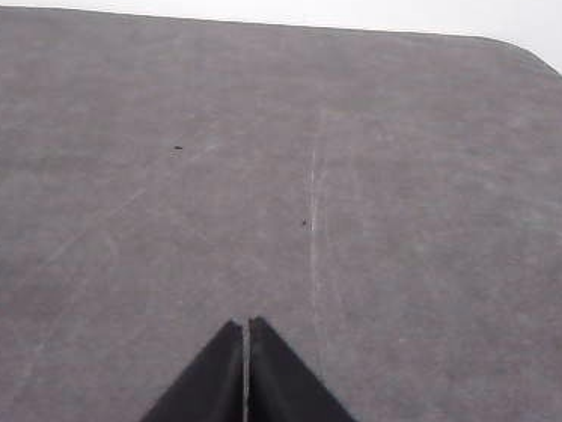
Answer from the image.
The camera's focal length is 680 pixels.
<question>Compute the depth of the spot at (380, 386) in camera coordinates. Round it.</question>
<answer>12 inches</answer>
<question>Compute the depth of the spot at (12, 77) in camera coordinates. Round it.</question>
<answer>21 inches</answer>
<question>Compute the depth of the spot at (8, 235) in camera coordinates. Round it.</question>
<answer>14 inches</answer>
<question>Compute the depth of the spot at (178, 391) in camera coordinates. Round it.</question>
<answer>4 inches</answer>
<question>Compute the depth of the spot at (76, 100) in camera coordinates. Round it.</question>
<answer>20 inches</answer>
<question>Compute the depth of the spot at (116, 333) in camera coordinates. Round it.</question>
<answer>12 inches</answer>
